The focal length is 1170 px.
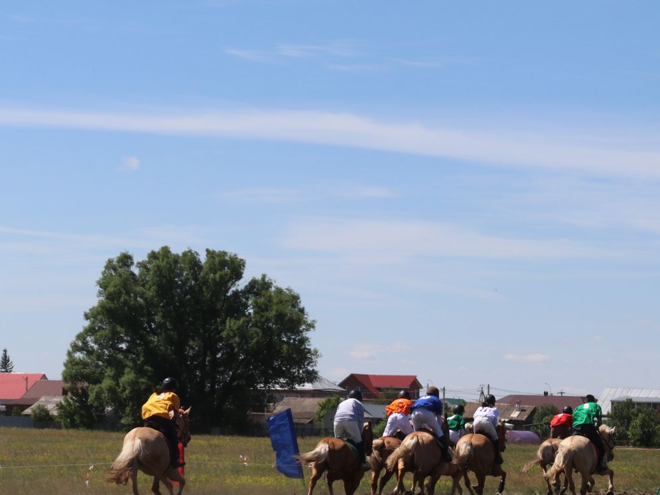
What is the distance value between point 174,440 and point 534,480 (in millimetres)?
13738

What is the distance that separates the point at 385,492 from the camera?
24.4m

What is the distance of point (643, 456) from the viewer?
162 ft

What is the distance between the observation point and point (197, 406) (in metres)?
78.9

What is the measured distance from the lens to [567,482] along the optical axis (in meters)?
23.5

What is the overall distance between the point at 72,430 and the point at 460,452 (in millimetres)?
57367

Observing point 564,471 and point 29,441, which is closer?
point 564,471

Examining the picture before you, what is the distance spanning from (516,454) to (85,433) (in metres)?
30.4

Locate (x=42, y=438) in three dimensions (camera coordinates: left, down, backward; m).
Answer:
(14.49, 9.63, -58.67)

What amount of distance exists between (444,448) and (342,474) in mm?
2407

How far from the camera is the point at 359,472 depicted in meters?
20.1

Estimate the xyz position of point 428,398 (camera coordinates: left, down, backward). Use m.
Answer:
(-1.79, 2.76, -21.96)

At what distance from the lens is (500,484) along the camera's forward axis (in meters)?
24.4

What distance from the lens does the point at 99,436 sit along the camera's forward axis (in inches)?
2513

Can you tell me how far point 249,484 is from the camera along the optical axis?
2540 centimetres

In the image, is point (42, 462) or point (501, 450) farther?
point (42, 462)

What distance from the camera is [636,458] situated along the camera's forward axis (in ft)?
155

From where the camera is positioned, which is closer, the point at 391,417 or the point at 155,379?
the point at 391,417

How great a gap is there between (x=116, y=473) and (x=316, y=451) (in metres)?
3.63

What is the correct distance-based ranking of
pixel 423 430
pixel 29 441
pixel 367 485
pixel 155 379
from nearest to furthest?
pixel 423 430 → pixel 367 485 → pixel 29 441 → pixel 155 379

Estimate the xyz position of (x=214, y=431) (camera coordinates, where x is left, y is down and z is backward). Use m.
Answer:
(7.76, 12.32, -78.95)

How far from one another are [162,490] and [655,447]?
50.5m

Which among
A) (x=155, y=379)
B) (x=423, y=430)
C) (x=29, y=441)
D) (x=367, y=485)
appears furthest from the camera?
(x=155, y=379)
